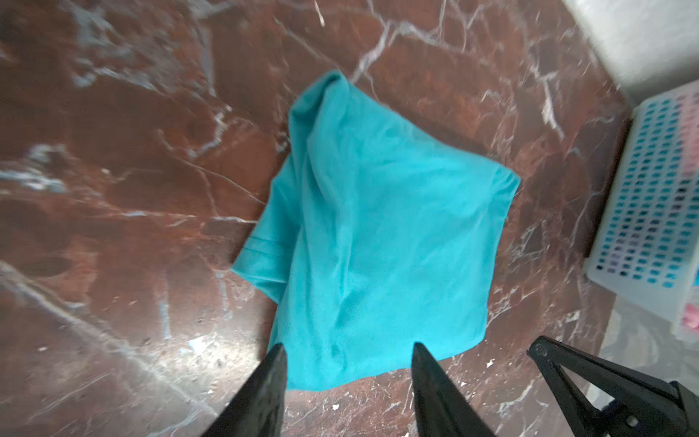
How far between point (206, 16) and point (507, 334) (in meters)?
0.42

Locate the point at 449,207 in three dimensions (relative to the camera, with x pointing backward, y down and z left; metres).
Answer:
(-0.207, -0.008, -0.085)

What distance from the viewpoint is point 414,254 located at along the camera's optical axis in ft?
0.63

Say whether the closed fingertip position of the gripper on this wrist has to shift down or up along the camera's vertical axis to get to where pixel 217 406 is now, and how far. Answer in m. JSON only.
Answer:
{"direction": "down", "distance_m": 0.065}

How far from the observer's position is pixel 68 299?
119 mm

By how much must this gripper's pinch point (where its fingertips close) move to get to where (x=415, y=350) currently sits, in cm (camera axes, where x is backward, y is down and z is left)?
(0.7, -0.7, -2.5)

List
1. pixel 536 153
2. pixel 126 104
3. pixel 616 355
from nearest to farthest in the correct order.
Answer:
1. pixel 126 104
2. pixel 536 153
3. pixel 616 355

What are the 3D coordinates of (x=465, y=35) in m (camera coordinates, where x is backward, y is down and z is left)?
(-0.209, -0.145, -0.100)

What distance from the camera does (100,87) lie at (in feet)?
0.37

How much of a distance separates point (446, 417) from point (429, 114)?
19.6cm

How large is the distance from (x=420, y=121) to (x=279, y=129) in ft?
0.38

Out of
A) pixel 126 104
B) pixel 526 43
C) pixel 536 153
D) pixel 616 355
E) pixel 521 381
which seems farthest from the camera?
pixel 616 355

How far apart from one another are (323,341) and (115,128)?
0.15 m

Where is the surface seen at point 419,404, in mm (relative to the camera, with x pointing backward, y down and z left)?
(-84, 60, -25)

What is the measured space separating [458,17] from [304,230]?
0.21 m

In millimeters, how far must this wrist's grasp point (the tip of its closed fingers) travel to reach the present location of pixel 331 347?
68

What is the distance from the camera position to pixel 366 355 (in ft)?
0.57

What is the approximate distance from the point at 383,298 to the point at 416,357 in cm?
9.4

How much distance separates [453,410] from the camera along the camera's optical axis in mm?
62

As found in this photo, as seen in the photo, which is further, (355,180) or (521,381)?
(521,381)

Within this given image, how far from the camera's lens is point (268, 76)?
144 mm

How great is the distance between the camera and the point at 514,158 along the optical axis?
26.7 centimetres

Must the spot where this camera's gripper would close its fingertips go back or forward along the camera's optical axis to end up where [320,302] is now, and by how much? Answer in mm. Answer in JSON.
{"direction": "forward", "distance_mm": 49}

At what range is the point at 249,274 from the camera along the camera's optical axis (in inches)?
5.90

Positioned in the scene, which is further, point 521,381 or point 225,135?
point 521,381

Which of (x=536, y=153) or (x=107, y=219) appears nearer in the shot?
(x=107, y=219)

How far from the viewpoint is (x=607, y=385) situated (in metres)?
0.18
